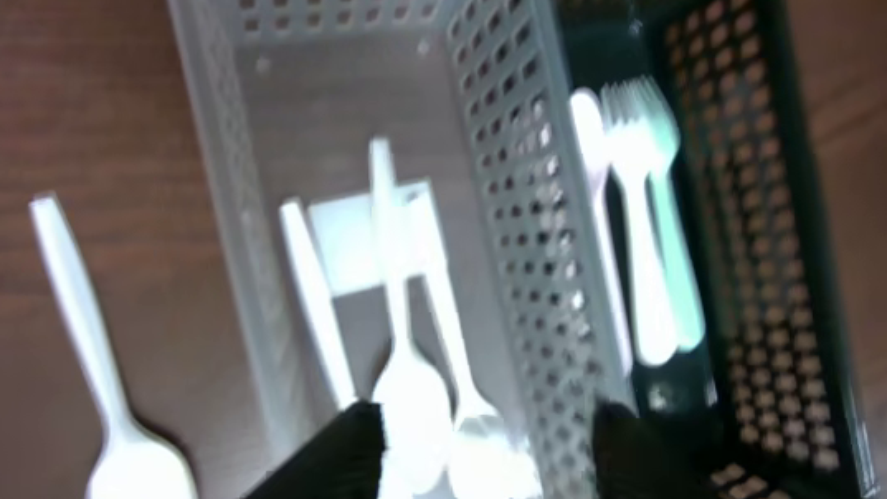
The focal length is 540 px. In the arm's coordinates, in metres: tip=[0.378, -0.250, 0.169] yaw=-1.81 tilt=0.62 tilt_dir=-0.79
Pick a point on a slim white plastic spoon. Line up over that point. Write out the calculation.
Slim white plastic spoon: at (336, 362)
Where the gripper would land: (350, 330)
Gap right in the picture ≈ -0.006 m
Gap up in the picture ≈ -0.016 m
Picture right, in the arm's axes = (cos(yaw), sin(yaw)) = (cos(-1.81), sin(-1.81)) = (-0.237, -0.972)
Picture up, in the arm's axes = (-sin(yaw), cos(yaw)) = (0.972, -0.237)
Move = gap right × picture right + gap up × picture up = -0.006 × (-0.237, -0.972) + (-0.016) × (0.972, -0.237) = (-0.014, 0.010) m
Goal = tip + move = (0.378, -0.250) + (-0.014, 0.010) = (0.364, -0.240) m
Length of the move = √((-0.014)² + 0.010²) = 0.017 m
Already lined up (within 0.02 m)? 0.017 < 0.02, so yes
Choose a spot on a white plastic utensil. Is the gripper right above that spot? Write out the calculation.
White plastic utensil: at (636, 157)
Where the gripper would land: (350, 330)
Gap right in the picture ≈ 0.147 m
Gap up in the picture ≈ 0.090 m
Picture right, in the arm's axes = (cos(yaw), sin(yaw)) = (cos(-1.81), sin(-1.81)) = (-0.237, -0.972)
Picture up, in the arm's axes = (-sin(yaw), cos(yaw)) = (0.972, -0.237)
Move = gap right × picture right + gap up × picture up = 0.147 × (-0.237, -0.972) + 0.090 × (0.972, -0.237) = (0.053, -0.164) m
Goal = tip + move = (0.378, -0.250) + (0.053, -0.164) = (0.431, -0.414) m
Length of the move = √(0.053² + (-0.164)²) = 0.172 m
Lined up (within 0.02 m)? 0.172 ≥ 0.02, so no
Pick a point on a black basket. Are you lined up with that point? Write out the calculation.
Black basket: at (669, 7)
Where the gripper would land: (350, 330)
Gap right in the picture ≈ 0.155 m
Gap up in the picture ≈ 0.169 m
Picture right, in the arm's axes = (cos(yaw), sin(yaw)) = (cos(-1.81), sin(-1.81)) = (-0.237, -0.972)
Picture up, in the arm's axes = (-sin(yaw), cos(yaw)) = (0.972, -0.237)
Move = gap right × picture right + gap up × picture up = 0.155 × (-0.237, -0.972) + 0.169 × (0.972, -0.237) = (0.128, -0.191) m
Goal = tip + move = (0.378, -0.250) + (0.128, -0.191) = (0.506, -0.441) m
Length of the move = √(0.128² + (-0.191)²) = 0.230 m
Lined up (within 0.02 m)? 0.230 ≥ 0.02, so no
